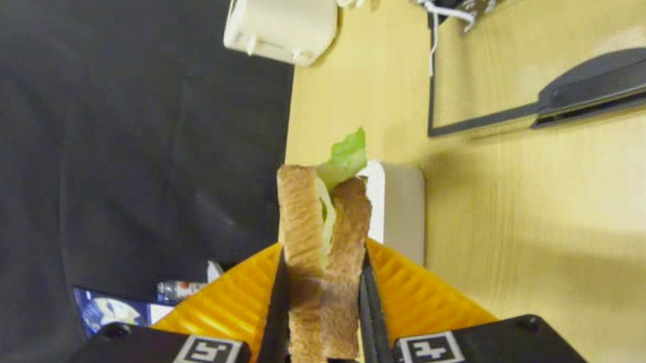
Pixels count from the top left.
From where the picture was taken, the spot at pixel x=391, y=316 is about nine centimetres away.
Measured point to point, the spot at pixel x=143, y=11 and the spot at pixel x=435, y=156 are eighty-three centimetres apart.
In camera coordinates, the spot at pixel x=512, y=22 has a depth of twenty centimetres.
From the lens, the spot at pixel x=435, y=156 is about twenty-nine centimetres away.
